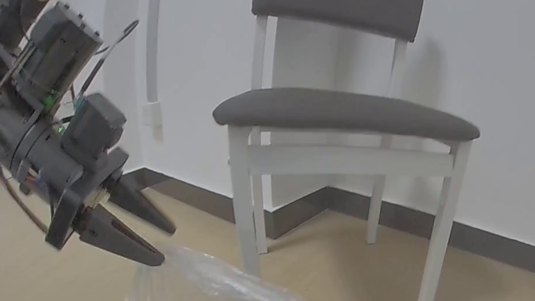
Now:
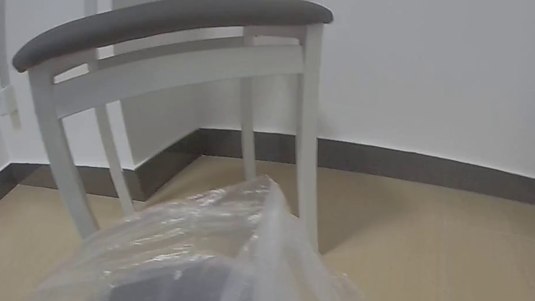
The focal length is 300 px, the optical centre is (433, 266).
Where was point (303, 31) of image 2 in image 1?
[456, 144]
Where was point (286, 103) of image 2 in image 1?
[412, 180]
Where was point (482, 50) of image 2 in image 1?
out of view
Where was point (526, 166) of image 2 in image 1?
out of view
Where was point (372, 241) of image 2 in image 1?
out of view
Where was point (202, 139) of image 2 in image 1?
[329, 195]
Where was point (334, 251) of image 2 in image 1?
out of view
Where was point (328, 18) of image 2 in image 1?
[476, 134]
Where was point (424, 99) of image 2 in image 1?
[533, 195]
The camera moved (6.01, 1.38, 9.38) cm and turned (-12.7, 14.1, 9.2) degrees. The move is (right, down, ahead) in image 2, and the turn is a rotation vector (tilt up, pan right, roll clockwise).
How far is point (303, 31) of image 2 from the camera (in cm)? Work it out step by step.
In image 1: (456, 144)
Lens distortion: too large to triangulate
Depth by eye ≈ 31.3 cm
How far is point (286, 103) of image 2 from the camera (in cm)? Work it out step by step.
In image 1: (412, 180)
Lens distortion: too large to triangulate
Depth by eye ≈ 72.9 cm
